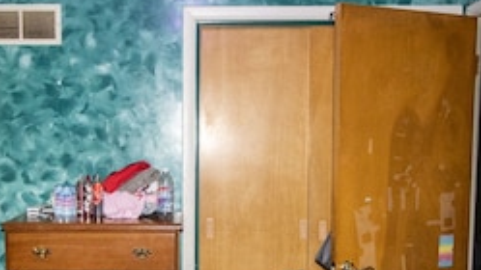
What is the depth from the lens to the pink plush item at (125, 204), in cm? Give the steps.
Opposite edges: (101, 205), (143, 205)
Physical span parallel to the image plane: about 21.3 cm
Span in the image = 143 - 101 = 42 px
Focal length: about 580 px
Depth = focal length * physical span / span in the image = 580 * 21.3 / 42 = 294.1 cm
